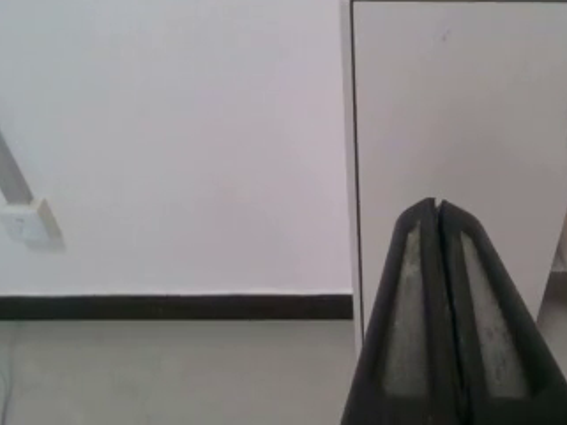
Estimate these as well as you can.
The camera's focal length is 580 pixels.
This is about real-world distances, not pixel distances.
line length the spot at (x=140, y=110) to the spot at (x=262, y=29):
26.1 centimeters.
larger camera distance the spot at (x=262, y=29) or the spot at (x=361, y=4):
The spot at (x=262, y=29).
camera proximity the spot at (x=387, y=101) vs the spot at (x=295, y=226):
The spot at (x=387, y=101).
